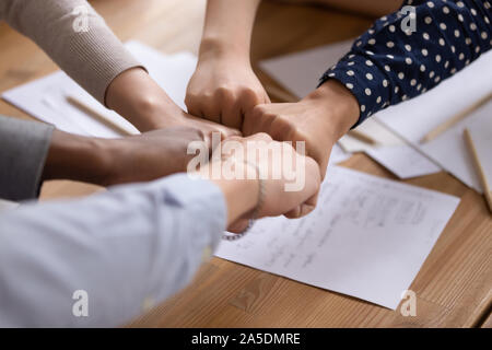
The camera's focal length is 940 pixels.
How big is the bracelet along its longest side?
=> 6.8 centimeters
Camera-to-bracelet range?
=> 83.0 centimeters
distance camera the pencil at pixel x=97, y=116
=> 108.0 centimeters
Hey, how wide's the pencil at pixel x=97, y=116?
=> 0.7 centimeters
